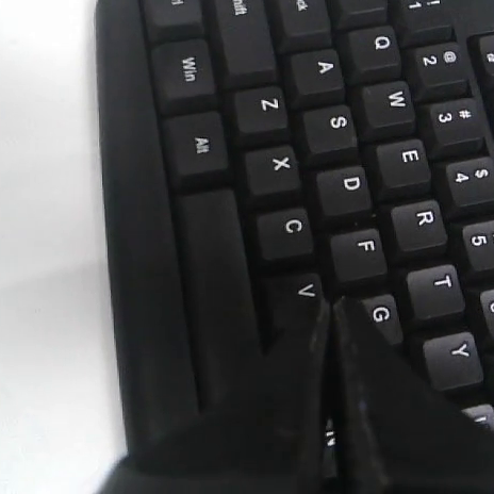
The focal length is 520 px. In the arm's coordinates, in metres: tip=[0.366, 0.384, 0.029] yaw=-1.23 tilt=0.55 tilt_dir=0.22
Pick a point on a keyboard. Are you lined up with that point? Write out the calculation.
Keyboard: at (230, 240)
Spot straight below the gripper: (321, 357)
Error right in the image ≈ -0.026 m
Error up in the image ≈ 0.031 m
Image right, in the arm's axes = (cos(yaw), sin(yaw)) = (cos(-1.23), sin(-1.23)) = (0.334, -0.942)
Image up, in the arm's axes = (-sin(yaw), cos(yaw)) = (0.942, 0.334)
Move = error right · image right + error up · image up = -0.026 · (0.334, -0.942) + 0.031 · (0.942, 0.334) = (0.021, 0.035) m
Target = tip + move = (0.366, 0.384) + (0.021, 0.035) = (0.387, 0.419) m
Length of the move = √(0.021² + 0.035²) = 0.041 m
Lined up (within 0.02 m)? 0.041 ≥ 0.02, so no
